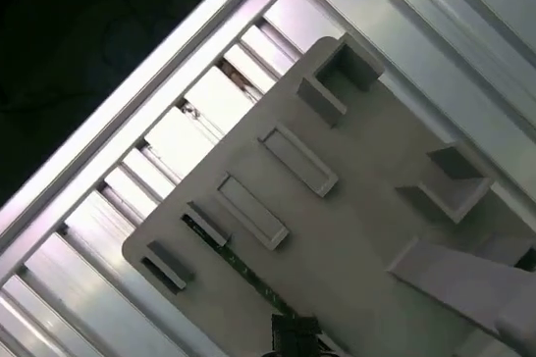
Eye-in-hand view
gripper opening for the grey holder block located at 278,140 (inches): 0.7
